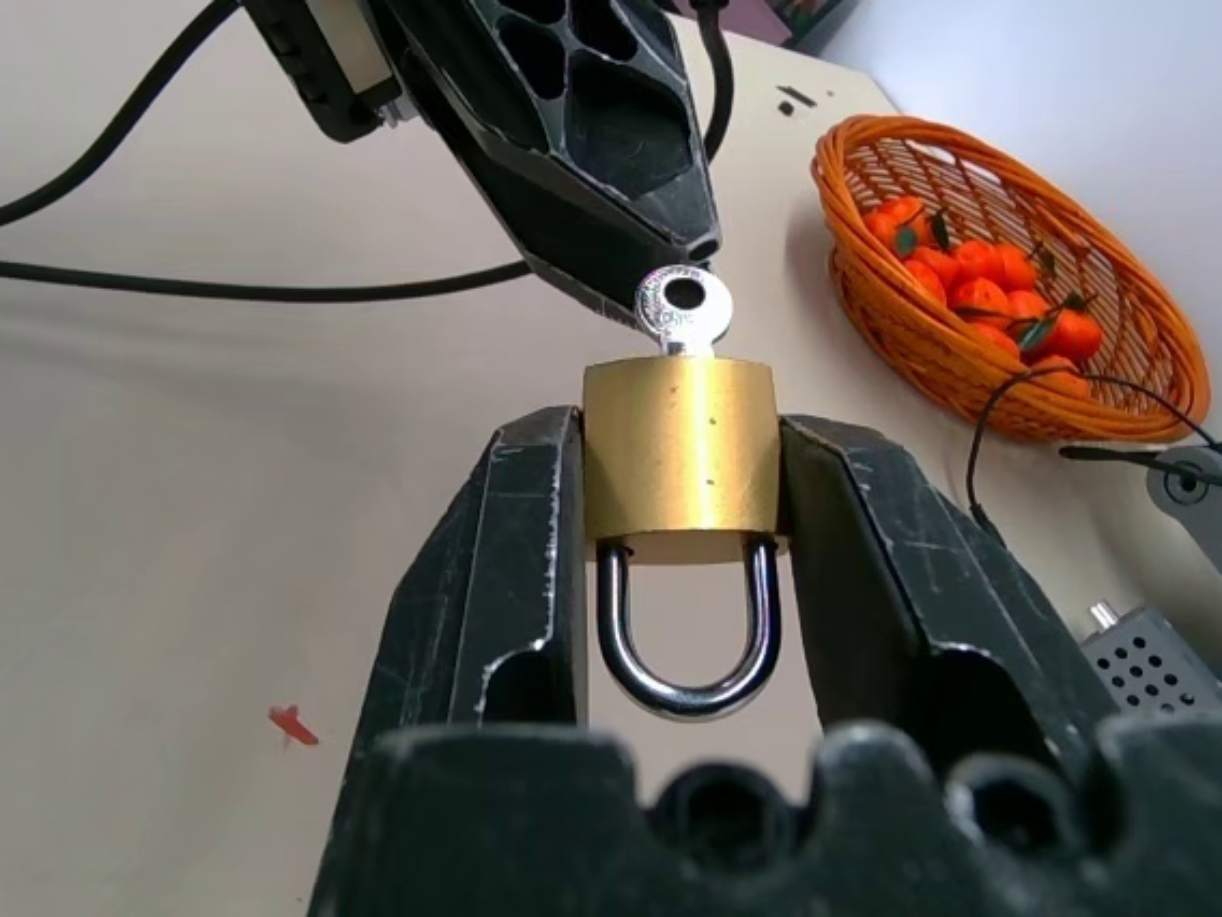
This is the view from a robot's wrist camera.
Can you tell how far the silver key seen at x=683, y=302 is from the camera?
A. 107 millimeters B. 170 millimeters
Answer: A
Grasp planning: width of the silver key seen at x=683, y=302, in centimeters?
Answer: 1.2 centimeters
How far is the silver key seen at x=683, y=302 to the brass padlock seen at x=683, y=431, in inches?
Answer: 0.7 inches
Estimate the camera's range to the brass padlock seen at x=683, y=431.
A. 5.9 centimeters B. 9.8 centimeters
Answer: B
